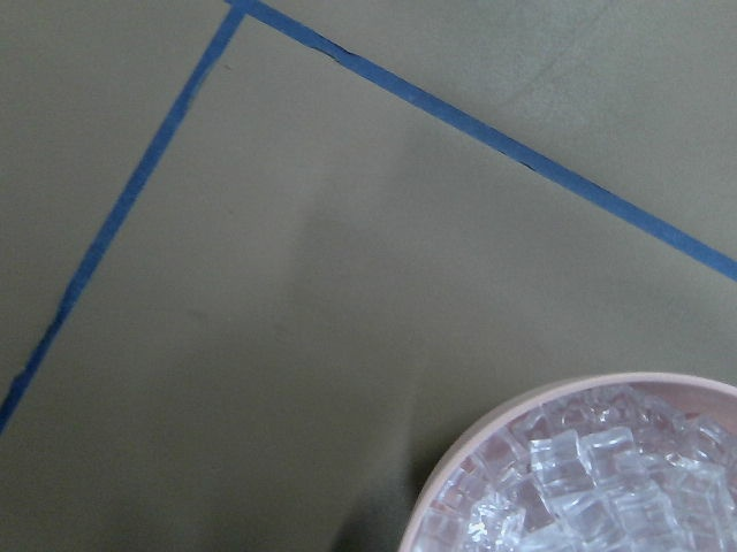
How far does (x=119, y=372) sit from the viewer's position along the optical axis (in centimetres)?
31.0

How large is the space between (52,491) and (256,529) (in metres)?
0.12

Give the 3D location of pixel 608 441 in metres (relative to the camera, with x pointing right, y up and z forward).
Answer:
(0.113, -0.079, 0.252)

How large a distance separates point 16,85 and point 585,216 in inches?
13.41

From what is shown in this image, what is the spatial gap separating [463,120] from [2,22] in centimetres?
27.9

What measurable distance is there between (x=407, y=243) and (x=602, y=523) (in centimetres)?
16.9

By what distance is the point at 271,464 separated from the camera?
0.31 meters

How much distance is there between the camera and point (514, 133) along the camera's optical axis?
0.997 ft

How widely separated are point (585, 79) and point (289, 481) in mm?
286

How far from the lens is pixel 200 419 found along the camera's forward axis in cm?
30.9

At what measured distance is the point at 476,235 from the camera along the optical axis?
0.997ft

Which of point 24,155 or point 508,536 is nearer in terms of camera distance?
point 508,536

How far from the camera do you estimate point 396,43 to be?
1.006 ft

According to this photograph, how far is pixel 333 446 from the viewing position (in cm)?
30.6

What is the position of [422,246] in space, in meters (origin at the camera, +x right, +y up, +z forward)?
(0.030, 0.016, 0.305)

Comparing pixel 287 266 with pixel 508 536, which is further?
pixel 287 266

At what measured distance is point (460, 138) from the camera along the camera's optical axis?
0.30 m

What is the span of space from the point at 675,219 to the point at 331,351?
0.21 m

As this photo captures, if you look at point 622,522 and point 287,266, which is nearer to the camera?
point 622,522

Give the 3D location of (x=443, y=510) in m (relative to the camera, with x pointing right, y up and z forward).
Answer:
(0.036, -0.115, 0.259)

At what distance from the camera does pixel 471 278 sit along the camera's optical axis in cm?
30.4
